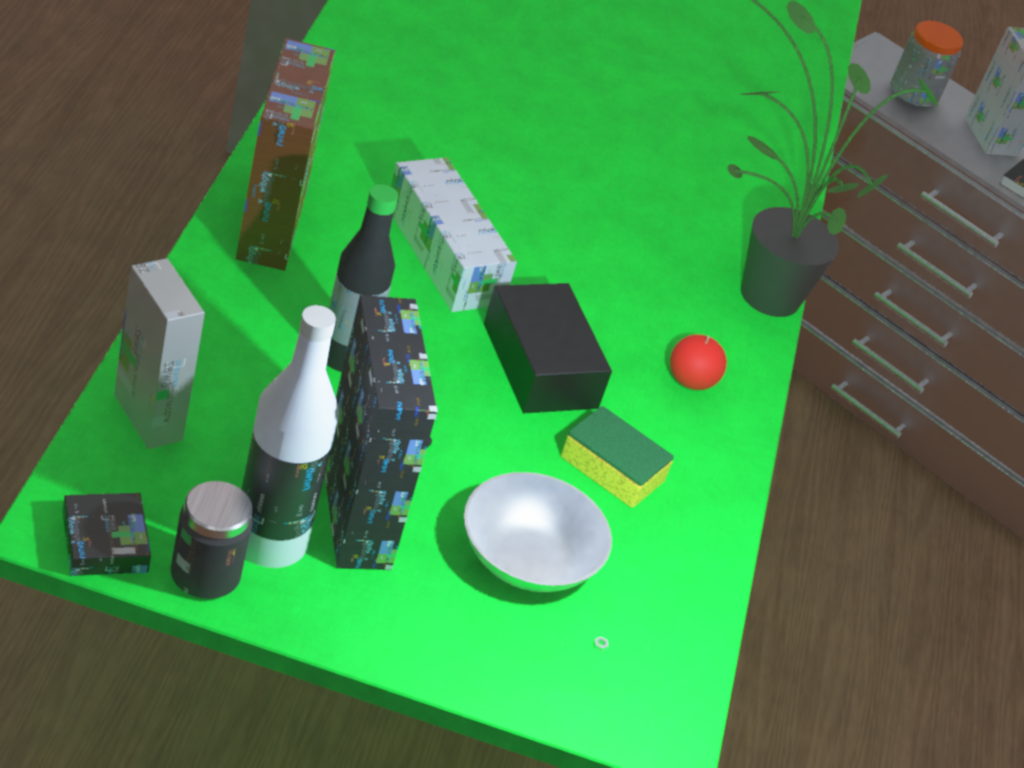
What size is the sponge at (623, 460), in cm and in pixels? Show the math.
Physical size ≈ 11.0 cm
Edges: (575, 426), (658, 485)
Size in the image = √((658 − 575)² + (485 − 426)²) = 102 px
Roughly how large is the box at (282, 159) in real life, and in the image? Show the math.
Physical size ≈ 26.0 cm
Edges: (261, 265), (306, 43)
Size in the image = √((306 − 261)² + (265 − 43)²) = 227 px
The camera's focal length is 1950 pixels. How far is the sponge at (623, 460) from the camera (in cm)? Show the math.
Distance = focal length × physical size / size in the image = 1950 × 11.0 / 102 = 210.3 cm
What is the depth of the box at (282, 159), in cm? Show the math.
Distance = focal length × physical size / size in the image = 1950 × 26.0 / 227 = 223.3 cm
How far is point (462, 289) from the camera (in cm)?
226.2
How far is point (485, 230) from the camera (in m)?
2.297
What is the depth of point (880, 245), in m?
3.272
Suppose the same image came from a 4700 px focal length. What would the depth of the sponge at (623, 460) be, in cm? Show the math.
Distance = focal length × physical size / size in the image = 4700 × 11.0 / 102 = 506.9 cm
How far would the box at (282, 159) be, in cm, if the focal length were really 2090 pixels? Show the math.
Distance = focal length × physical size / size in the image = 2090 × 26.0 / 227 = 239.4 cm
